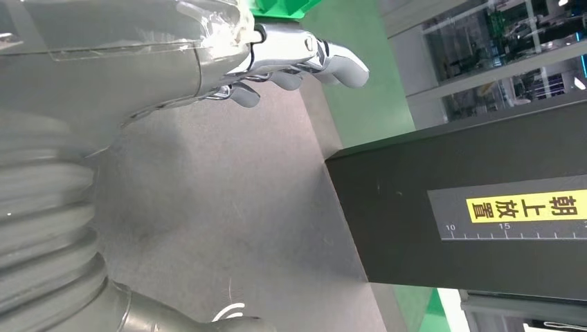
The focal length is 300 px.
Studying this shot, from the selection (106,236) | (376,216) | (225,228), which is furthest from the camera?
(376,216)

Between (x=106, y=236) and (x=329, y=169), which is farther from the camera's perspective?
(x=329, y=169)

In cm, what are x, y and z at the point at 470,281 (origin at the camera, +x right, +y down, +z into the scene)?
(15.5, 10.0, 26.1)

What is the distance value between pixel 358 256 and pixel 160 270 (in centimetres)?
22.2

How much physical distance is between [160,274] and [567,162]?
26.6 centimetres

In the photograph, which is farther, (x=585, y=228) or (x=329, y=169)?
(x=329, y=169)

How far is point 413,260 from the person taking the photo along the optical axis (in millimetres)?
289

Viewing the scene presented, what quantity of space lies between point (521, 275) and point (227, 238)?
0.231 meters

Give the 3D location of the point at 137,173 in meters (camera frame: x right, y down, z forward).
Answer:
(-0.089, 0.003, 0.168)

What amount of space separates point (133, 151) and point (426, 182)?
0.224m

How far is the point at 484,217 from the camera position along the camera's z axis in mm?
237

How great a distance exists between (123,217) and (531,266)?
287mm

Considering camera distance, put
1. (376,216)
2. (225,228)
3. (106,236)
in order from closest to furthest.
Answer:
(106,236) → (225,228) → (376,216)

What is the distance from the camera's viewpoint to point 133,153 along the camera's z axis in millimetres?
169

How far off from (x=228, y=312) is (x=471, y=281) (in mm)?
210

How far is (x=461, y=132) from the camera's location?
0.228 metres

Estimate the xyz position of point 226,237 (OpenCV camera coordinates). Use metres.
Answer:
(-0.047, 0.048, 0.208)

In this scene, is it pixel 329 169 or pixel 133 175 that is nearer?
pixel 133 175

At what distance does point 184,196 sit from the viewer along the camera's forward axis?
0.618ft

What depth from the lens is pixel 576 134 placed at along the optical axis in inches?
7.41

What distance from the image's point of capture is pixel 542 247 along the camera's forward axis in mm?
220

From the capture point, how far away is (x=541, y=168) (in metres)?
0.204

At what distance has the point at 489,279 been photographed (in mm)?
250
